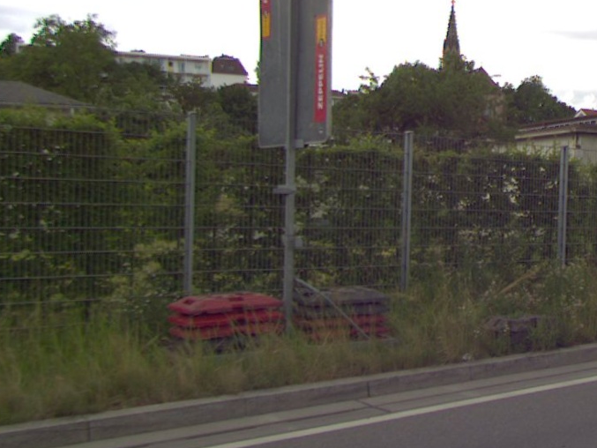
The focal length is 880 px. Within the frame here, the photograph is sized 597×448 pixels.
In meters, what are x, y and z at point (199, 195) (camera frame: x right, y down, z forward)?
(-1.00, -0.29, 9.64)

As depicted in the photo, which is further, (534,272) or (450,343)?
(534,272)

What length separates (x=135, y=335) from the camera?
7.72m

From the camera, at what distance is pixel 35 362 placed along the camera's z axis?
6.81 meters

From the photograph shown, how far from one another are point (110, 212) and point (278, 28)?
2.42 meters

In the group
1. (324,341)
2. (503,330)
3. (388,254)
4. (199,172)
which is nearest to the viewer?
(324,341)

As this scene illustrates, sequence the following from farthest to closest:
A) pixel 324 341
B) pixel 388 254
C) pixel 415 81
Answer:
1. pixel 415 81
2. pixel 388 254
3. pixel 324 341

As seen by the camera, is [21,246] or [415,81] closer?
[21,246]

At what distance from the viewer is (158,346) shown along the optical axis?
25.4ft

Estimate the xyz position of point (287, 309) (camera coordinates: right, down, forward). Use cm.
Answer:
(-7, 74, 800)

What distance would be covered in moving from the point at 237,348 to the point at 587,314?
12.6 feet

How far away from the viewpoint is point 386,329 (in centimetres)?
855

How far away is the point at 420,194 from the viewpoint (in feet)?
37.5

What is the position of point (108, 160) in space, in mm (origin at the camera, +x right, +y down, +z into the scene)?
(-1846, -618, 9311)

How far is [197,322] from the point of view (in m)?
7.52

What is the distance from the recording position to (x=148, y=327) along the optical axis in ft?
26.1

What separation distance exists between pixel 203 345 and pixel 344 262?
3.73 metres

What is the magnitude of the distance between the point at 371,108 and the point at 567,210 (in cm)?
1554

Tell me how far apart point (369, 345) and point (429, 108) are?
1815cm

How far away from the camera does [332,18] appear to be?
762 centimetres

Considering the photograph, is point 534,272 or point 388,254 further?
point 388,254

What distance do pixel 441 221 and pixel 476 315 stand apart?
308 cm

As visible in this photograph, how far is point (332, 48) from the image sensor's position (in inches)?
302
